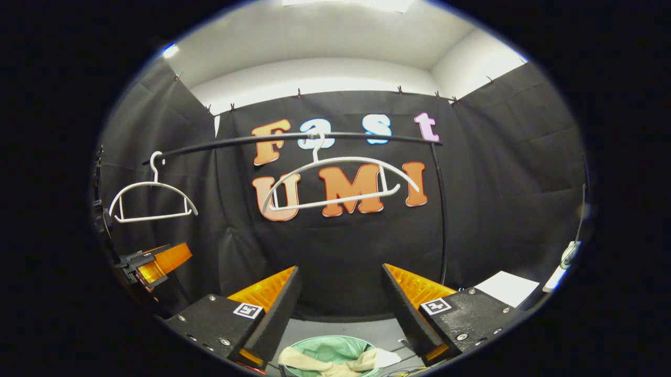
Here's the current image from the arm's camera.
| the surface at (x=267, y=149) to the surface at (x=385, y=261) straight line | 45 inches |
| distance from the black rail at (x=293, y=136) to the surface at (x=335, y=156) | 27 inches |
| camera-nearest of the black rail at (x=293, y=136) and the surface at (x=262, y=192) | the black rail at (x=293, y=136) |
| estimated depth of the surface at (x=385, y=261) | 37 inches |
